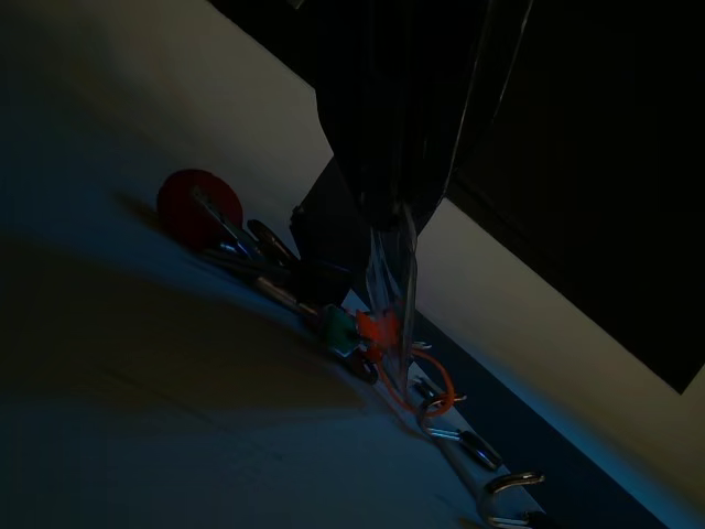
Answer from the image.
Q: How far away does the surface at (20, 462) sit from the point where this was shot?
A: Approx. 0.089 metres.
